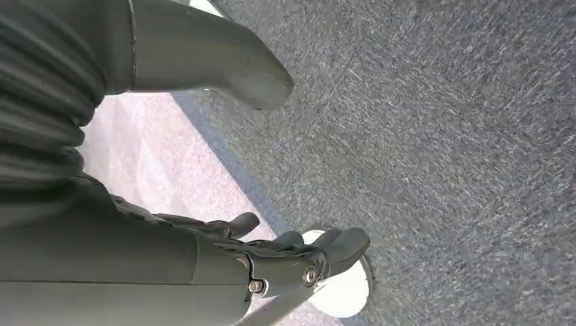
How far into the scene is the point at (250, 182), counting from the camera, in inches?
52.5 inches
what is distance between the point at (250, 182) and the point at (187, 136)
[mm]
538 millimetres
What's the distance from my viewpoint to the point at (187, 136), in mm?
1621 millimetres
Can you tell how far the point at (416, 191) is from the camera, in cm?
84.0 centimetres
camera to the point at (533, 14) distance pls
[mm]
599 millimetres
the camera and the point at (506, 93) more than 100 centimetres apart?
no
